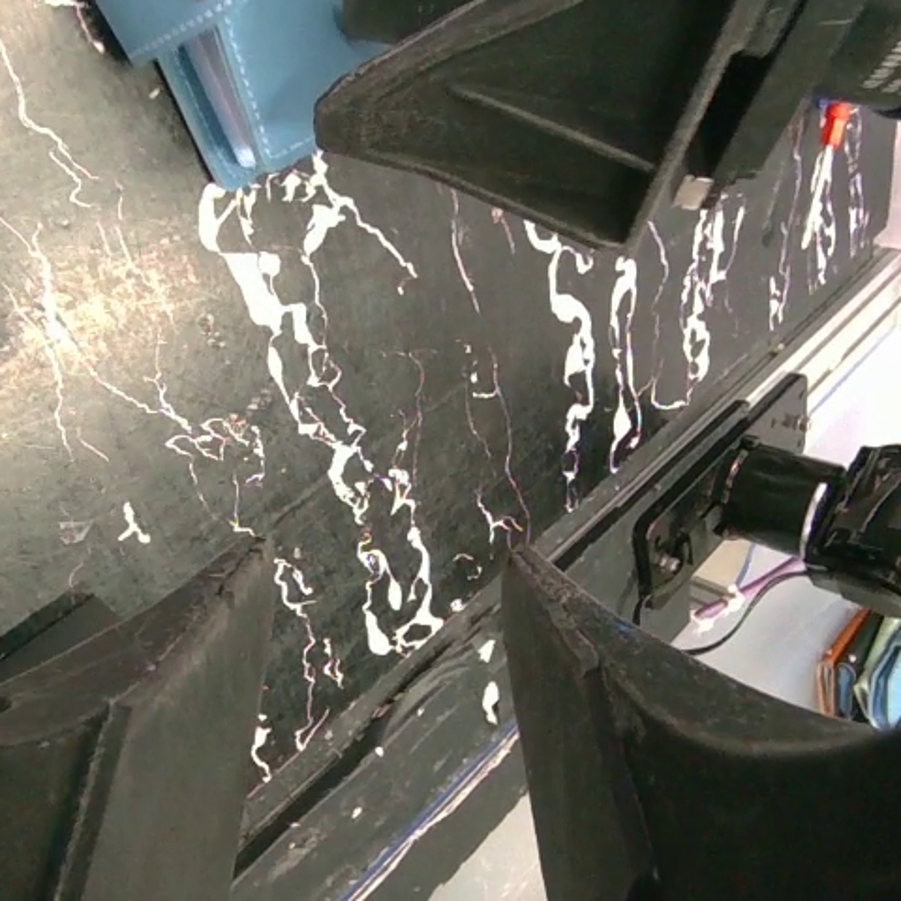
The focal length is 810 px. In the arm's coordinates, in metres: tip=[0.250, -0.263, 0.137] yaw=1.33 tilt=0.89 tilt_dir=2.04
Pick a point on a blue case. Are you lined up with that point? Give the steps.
Blue case: at (254, 55)
Spot straight below the gripper: (99, 413)
Gap right in the picture: about 0.041 m
Gap up in the picture: about 0.094 m
Picture right, in the arm's axes = (cos(yaw), sin(yaw)) = (cos(1.33), sin(1.33)) = (0.238, 0.971)
Picture up, in the arm's axes = (-sin(yaw), cos(yaw)) = (-0.971, 0.238)
Move = gap right * picture right + gap up * picture up = 0.041 * (0.238, 0.971) + 0.094 * (-0.971, 0.238) = (-0.082, 0.062) m
New position = tip + move = (0.250, -0.263) + (-0.082, 0.062) = (0.168, -0.201) m
Length of the move = sqrt((-0.082)^2 + 0.062^2) = 0.103 m
Lined up (within 0.02 m)? 0.103 >= 0.02, so no
